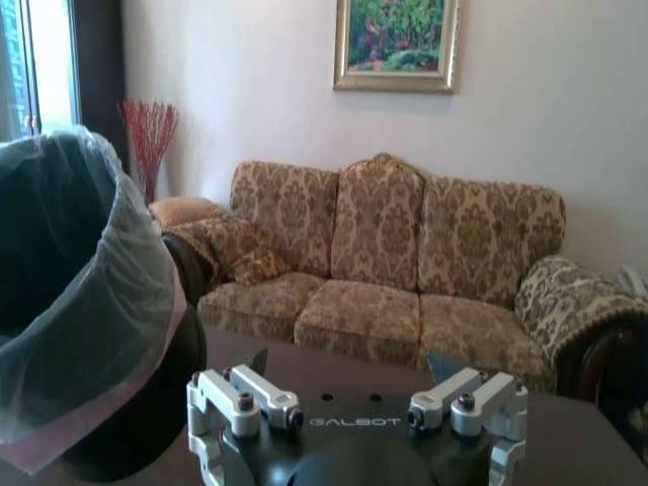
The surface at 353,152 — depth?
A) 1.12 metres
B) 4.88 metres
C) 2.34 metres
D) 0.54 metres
C)

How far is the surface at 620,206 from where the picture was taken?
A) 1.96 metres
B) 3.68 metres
A)

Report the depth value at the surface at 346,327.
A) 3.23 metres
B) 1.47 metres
B)

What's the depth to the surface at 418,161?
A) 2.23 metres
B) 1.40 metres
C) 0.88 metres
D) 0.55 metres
A)

